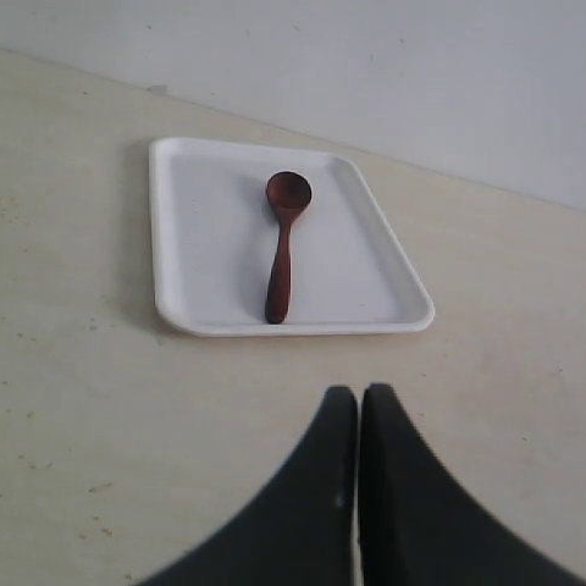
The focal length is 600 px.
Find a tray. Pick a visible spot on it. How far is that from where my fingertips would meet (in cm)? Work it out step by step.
Where the fingertips would meet: pixel (362, 427), depth ≈ 12.0 cm
Tray: pixel (355, 281), depth ≈ 47.0 cm
Forward = object depth − fingertip depth = 47.0 − 12.0 = 35.0 cm
Right of the fingertips ≈ -0.7 cm
Down from the fingertips ≈ -2.1 cm
Distance = √(forward² + right² + down²) = √(35.0² + (-0.7)² + (-2.1)²) = 35.1 cm
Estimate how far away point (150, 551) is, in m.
0.269
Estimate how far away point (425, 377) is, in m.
0.405
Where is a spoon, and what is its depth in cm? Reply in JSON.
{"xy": [289, 194], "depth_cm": 52.4}
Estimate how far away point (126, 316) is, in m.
0.377
